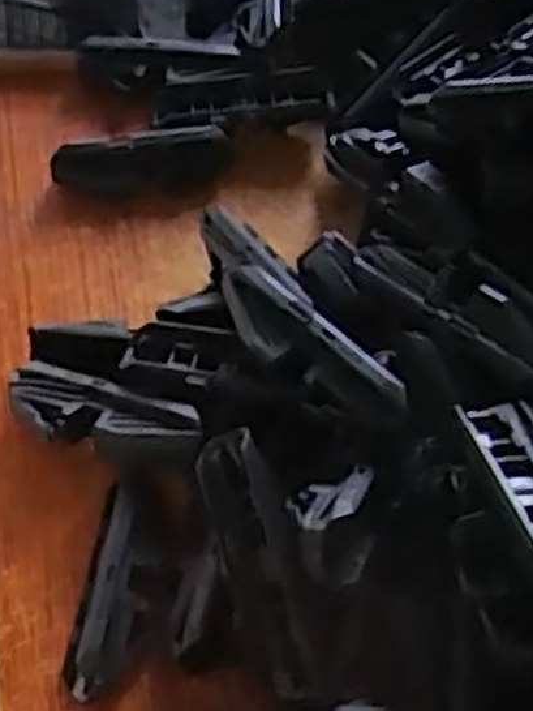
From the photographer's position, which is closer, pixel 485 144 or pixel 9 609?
pixel 9 609

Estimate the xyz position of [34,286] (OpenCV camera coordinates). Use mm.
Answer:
(-90, -27, 397)

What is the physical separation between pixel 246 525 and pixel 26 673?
84mm

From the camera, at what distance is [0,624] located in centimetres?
33.1

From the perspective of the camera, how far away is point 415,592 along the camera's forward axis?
1.002 ft

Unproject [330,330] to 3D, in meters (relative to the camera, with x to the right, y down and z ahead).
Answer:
(0.019, -0.008, 0.322)

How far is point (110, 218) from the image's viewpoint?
1.356ft

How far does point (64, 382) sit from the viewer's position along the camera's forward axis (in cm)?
35.0

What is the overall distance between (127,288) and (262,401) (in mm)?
95

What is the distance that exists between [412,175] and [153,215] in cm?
10.6

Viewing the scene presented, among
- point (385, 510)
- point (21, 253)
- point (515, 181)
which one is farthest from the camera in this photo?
point (21, 253)

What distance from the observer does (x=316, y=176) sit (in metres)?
0.437

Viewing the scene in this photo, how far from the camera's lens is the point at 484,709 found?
10.98 inches

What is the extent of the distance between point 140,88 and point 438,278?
170 mm

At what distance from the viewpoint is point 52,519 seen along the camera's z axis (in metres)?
0.349

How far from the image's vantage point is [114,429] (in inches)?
13.24

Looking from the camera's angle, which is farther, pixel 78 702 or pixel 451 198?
pixel 451 198

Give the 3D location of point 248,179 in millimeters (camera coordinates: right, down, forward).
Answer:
(-8, -73, 425)

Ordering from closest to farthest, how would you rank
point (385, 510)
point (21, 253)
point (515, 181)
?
1. point (385, 510)
2. point (515, 181)
3. point (21, 253)

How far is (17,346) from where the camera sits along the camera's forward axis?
38.1 cm

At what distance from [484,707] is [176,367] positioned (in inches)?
5.36

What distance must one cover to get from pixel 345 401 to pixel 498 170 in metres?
0.108

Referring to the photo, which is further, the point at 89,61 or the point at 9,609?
the point at 89,61
